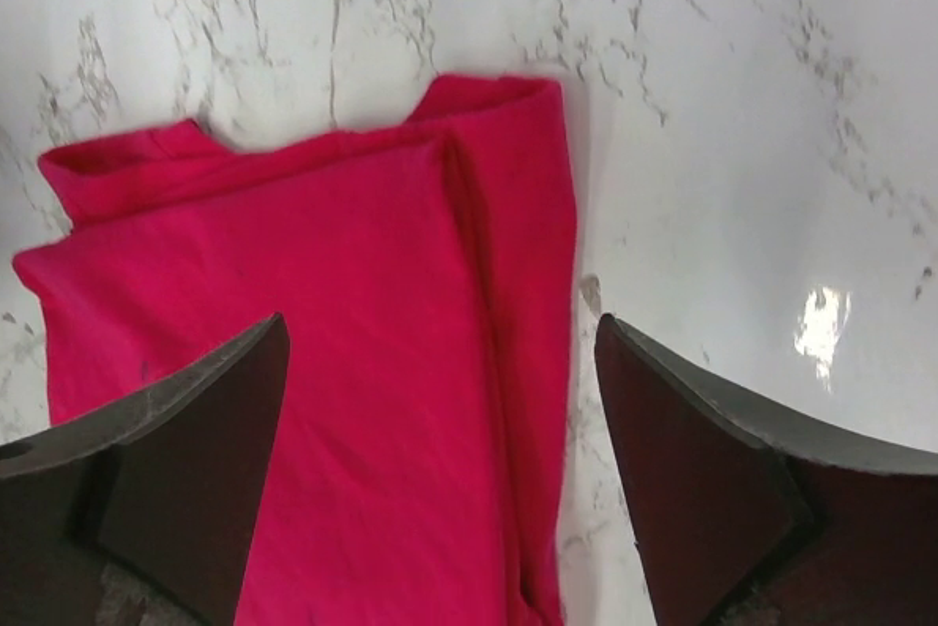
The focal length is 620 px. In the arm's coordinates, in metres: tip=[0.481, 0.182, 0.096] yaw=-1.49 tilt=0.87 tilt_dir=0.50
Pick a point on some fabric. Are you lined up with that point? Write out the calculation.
Fabric: at (410, 246)
Going straight down, the gripper lands at: (529, 294)
Error right in the image ≈ -0.037 m
Error up in the image ≈ 0.016 m
Image right, in the arm's axes = (cos(yaw), sin(yaw)) = (cos(-1.49), sin(-1.49)) = (0.081, -0.997)
Image up, in the arm's axes = (-sin(yaw), cos(yaw)) = (0.997, 0.081)
Move = error right × image right + error up × image up = -0.037 × (0.081, -0.997) + 0.016 × (0.997, 0.081) = (0.013, 0.038) m
Goal = tip + move = (0.481, 0.182) + (0.013, 0.038) = (0.494, 0.220) m
Distance to move = √(0.013² + 0.038²) = 0.040 m
Lined up (within 0.02 m)? 0.040 ≥ 0.02, so no
